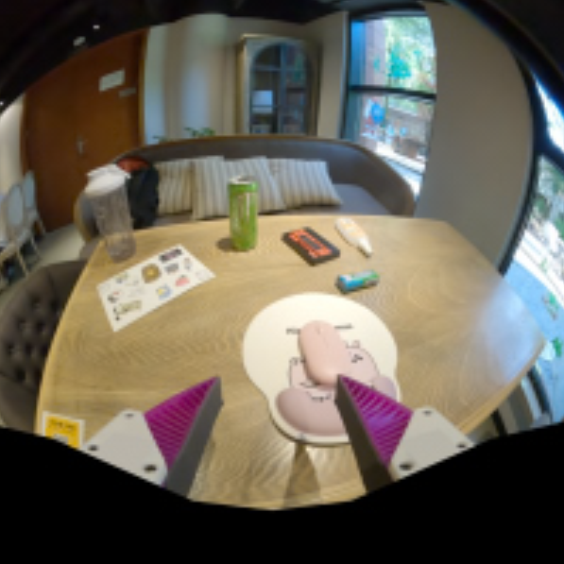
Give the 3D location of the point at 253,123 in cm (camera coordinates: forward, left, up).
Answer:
(222.3, 28.3, 168.2)

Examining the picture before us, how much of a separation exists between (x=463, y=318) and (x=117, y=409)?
62.1cm

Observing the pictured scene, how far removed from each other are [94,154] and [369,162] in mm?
2997

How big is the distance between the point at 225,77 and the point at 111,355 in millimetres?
3017

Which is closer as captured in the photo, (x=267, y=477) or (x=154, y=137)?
(x=267, y=477)

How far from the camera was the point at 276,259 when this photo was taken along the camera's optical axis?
50.8 cm

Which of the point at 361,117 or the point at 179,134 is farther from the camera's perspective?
the point at 179,134

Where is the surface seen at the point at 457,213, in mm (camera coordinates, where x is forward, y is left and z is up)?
(1078, -981, 380)

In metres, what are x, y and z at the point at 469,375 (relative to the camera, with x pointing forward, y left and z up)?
(0.302, -0.318, -0.155)

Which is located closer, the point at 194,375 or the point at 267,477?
the point at 267,477

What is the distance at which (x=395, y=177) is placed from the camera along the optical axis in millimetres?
1270

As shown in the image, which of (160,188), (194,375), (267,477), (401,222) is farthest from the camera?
(160,188)

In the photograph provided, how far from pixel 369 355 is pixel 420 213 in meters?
1.396

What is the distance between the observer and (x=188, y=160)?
1.285m

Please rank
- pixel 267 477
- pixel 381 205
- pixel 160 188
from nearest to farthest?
pixel 267 477, pixel 160 188, pixel 381 205

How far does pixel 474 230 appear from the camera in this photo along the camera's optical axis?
3.220 feet

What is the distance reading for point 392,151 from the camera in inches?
68.41

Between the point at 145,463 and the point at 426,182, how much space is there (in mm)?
1677

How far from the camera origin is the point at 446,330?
38.1cm

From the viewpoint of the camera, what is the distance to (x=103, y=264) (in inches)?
18.33

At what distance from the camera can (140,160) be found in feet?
4.053

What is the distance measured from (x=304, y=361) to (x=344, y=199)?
1.193 m

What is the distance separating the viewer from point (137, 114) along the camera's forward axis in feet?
6.573
